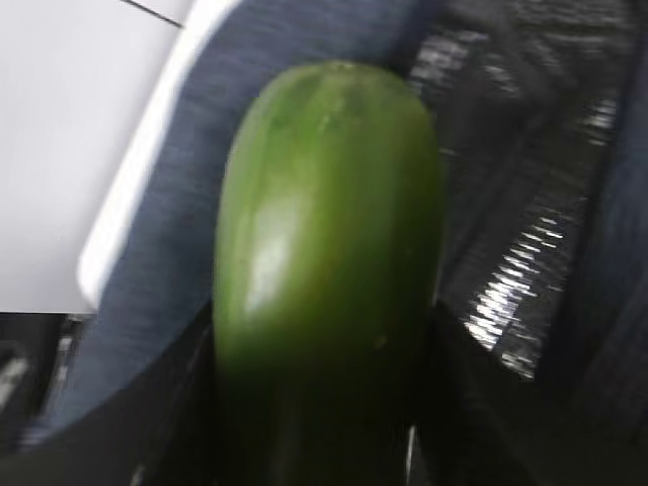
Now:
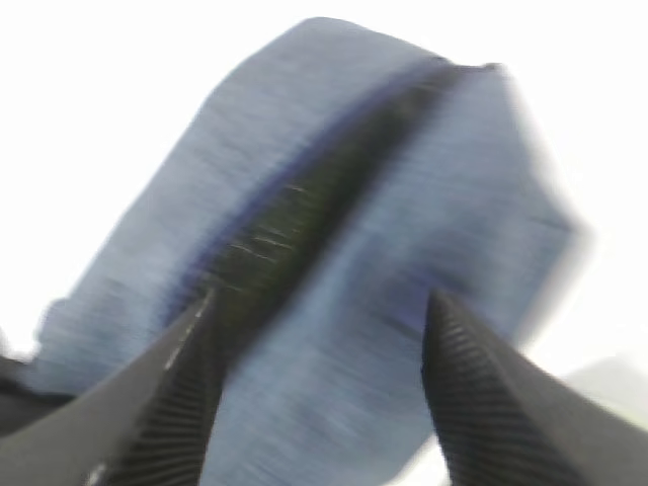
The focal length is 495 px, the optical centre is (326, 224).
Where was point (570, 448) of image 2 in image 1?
on the gripper
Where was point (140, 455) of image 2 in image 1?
on the gripper
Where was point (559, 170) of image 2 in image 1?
out of view
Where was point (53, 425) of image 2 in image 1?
on the gripper
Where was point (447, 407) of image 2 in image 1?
on the gripper
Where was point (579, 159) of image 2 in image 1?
out of view
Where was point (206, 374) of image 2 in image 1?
on the gripper
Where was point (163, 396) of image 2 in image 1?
on the gripper
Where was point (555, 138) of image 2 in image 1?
out of view
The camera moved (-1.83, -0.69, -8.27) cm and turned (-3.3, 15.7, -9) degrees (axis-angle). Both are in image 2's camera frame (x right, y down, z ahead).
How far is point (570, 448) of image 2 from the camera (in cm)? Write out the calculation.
Match in image 1: it moves with the camera, so can't triangulate
Depth by eye ≈ 6.2 cm
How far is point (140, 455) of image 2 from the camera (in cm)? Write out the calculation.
Match in image 1: it moves with the camera, so can't triangulate
Depth by eye ≈ 7.0 cm
